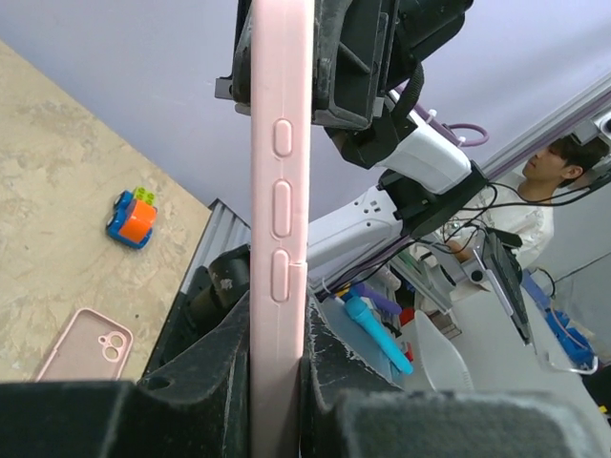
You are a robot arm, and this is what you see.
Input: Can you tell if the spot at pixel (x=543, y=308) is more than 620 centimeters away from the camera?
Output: nope
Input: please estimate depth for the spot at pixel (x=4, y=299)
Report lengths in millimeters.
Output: approximately 426 millimeters
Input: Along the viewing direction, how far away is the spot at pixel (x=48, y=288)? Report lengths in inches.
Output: approximately 18.4 inches
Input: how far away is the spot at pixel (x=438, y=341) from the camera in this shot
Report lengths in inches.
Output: approximately 51.0 inches
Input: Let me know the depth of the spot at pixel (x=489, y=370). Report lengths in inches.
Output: approximately 102.4 inches
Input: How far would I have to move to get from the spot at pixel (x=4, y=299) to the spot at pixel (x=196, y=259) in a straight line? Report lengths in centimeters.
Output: approximately 29.8 centimeters
